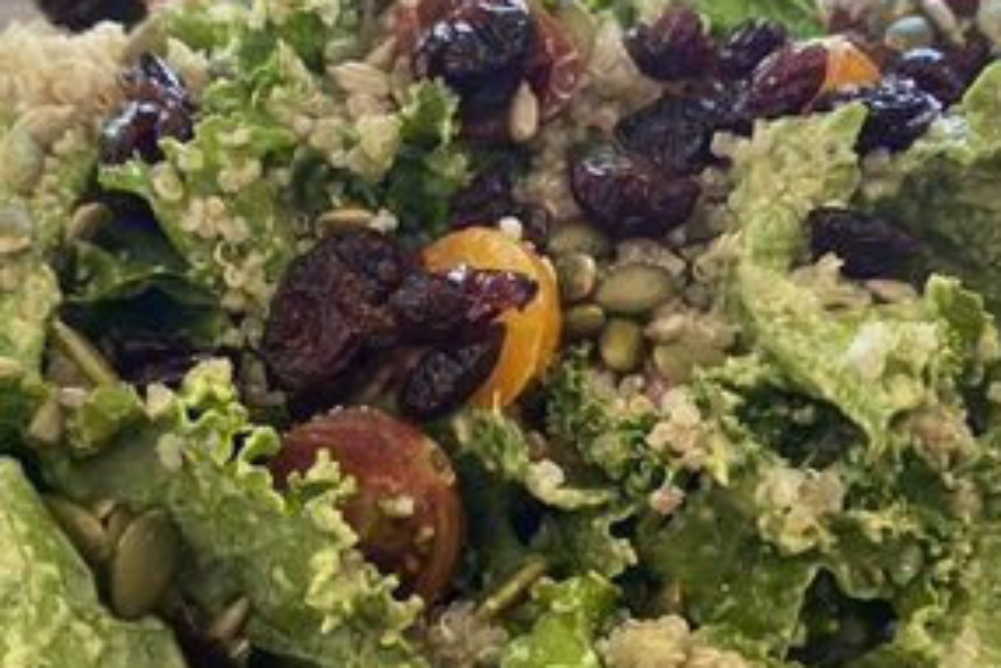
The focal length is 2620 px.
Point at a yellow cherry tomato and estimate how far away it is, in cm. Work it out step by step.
Pixel: (516, 323)
Edge pixels: (481, 225), (530, 382)
Size in pixels = sqrt((530 - 481)^2 + (382 - 225)^2) = 164 px
Real size: about 2.3 cm
Distance from the camera = focal length * real size / size in pixels = 2620 * 2.3 / 164 = 36.7 cm
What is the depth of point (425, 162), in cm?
38.0
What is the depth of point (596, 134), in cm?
40.1
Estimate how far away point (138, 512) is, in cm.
35.0
